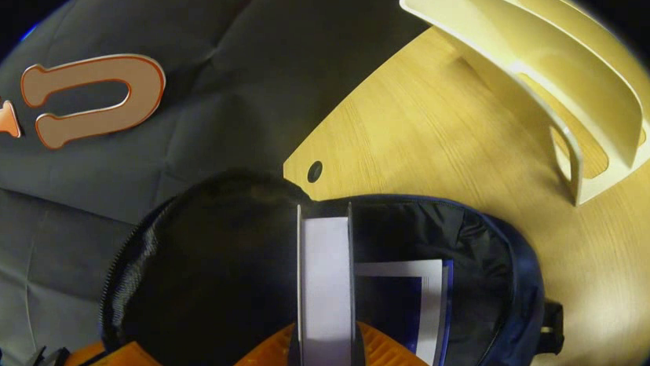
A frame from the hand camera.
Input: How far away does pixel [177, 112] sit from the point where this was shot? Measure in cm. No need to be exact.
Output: 43 cm
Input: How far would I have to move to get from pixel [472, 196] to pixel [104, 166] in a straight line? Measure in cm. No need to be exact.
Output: 72 cm
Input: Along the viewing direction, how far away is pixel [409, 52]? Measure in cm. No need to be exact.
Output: 43 cm
